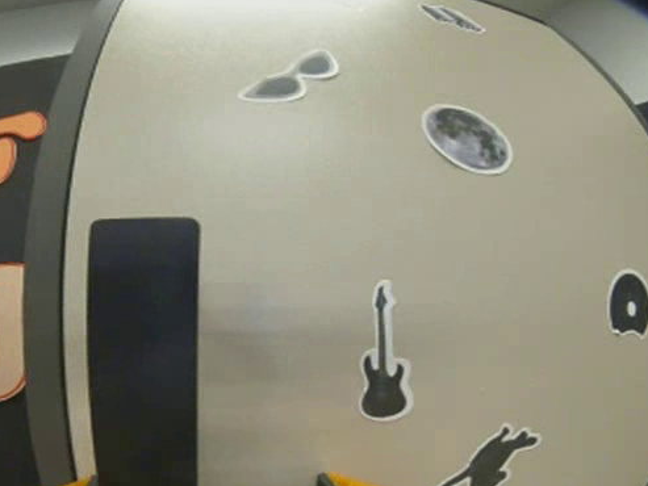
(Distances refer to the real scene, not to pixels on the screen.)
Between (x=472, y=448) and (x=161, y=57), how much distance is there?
9.93 inches

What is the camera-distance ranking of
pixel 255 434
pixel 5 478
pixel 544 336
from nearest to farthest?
pixel 255 434 → pixel 544 336 → pixel 5 478

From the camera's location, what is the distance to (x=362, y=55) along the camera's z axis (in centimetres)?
20.2

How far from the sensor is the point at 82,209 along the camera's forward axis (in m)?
0.14

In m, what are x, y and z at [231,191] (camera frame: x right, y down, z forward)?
(-0.035, -0.024, 0.162)

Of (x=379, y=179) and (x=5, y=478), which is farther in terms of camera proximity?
(x=5, y=478)

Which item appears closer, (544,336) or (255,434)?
(255,434)

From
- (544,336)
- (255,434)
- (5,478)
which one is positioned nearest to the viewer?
(255,434)

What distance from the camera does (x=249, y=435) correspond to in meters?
0.14

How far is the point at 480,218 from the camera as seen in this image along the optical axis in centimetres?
18.9

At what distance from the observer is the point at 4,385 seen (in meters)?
0.47

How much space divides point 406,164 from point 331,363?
0.10 metres

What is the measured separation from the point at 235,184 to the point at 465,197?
4.13 inches

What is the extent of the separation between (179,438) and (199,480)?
0.02 metres

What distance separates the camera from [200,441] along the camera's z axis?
5.26 inches

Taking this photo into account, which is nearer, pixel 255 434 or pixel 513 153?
pixel 255 434

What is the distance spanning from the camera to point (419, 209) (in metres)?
0.18

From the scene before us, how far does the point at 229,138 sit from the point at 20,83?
0.74 m

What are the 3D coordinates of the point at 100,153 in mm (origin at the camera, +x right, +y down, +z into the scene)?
(-89, -47, 153)

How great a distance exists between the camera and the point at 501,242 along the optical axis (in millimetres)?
189

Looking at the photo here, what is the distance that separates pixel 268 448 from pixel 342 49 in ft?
0.71

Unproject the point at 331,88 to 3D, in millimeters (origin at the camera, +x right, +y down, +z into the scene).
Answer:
(8, -84, 189)

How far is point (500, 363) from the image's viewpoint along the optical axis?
0.17 m
